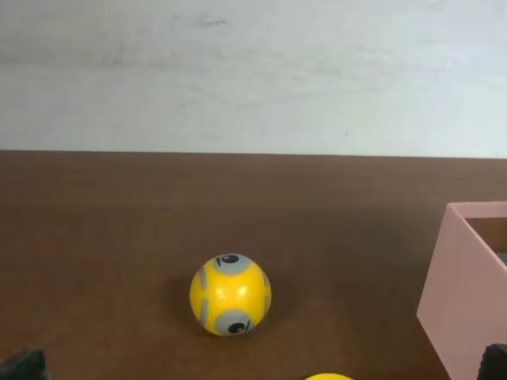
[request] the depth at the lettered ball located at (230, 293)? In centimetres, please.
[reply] 30.5 centimetres
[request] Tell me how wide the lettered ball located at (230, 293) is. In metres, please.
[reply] 0.056 metres
